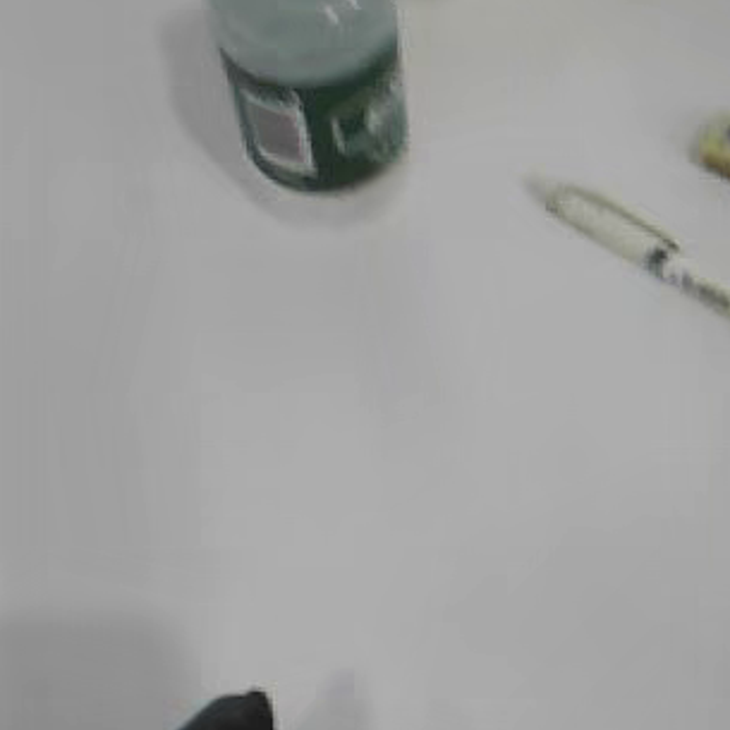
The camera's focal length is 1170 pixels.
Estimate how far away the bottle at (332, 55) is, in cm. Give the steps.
Physical size: about 5.4 cm
Opposite edges: (226, 65), (397, 50)
Size in the image = sqrt((397 - 226)^2 + (65 - 50)^2) = 172 px
Depth = focal length * physical size / size in the image = 1170 * 5.4 / 172 = 36.7 cm
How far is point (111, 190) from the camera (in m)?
0.445
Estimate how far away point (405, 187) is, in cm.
44.7
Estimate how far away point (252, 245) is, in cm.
43.5
